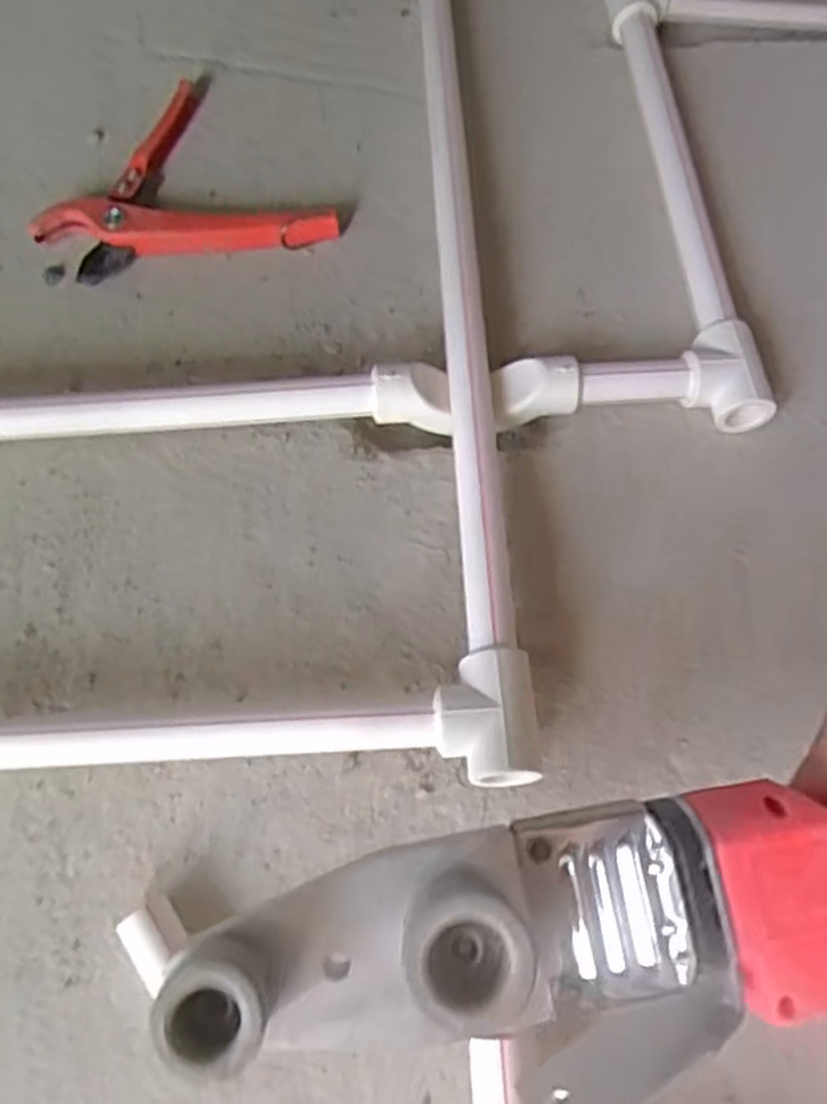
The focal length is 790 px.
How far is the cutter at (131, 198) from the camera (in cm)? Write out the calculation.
Edges: (35, 241), (208, 78)
True size across the line of sight: about 17.2 cm
Apparent size = sqrt((208 - 35)^2 + (241 - 78)^2) = 238 px
Distance from the camera = focal length * true size / apparent size = 790 * 17.2 / 238 = 57.1 cm
